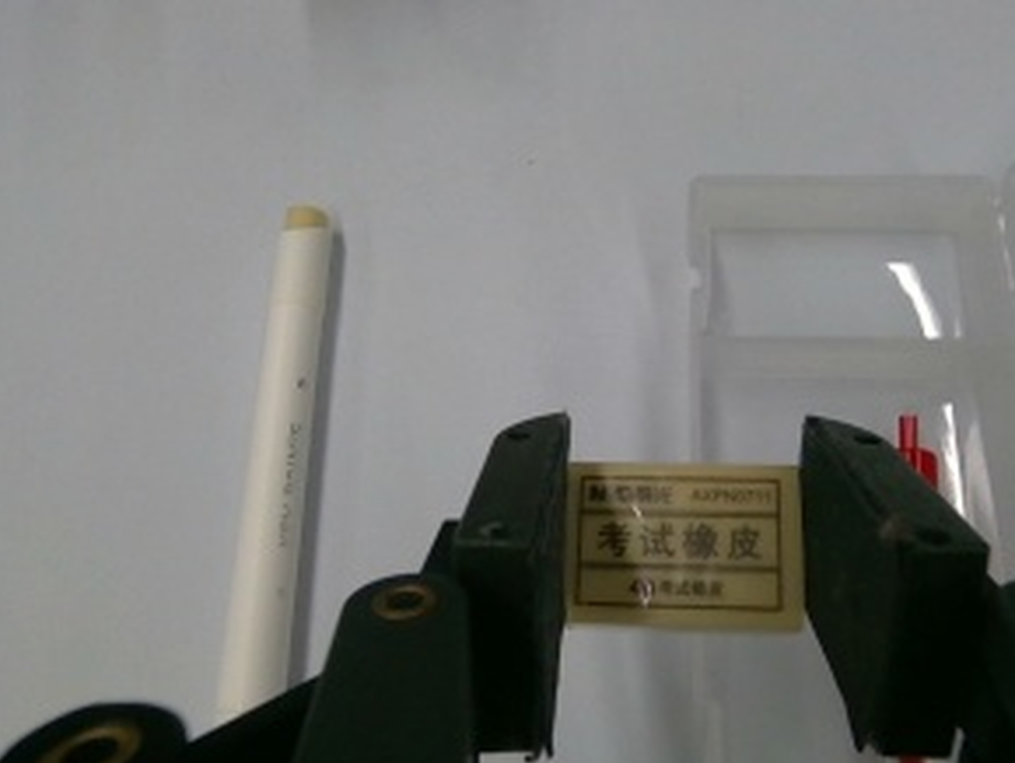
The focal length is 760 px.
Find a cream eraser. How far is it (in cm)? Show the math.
Pixel: (684, 540)
Endpoints: (683, 629), (687, 468)
Span in the image = sqrt((687 - 683)^2 + (629 - 468)^2) = 161 px
Real span: about 1.8 cm
Depth = focal length * real span / span in the image = 760 * 1.8 / 161 = 8.5 cm
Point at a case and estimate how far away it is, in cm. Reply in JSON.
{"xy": [845, 264], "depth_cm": 19.2}
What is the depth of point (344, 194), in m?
0.204
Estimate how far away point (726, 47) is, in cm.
21.8
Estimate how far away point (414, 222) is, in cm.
20.1
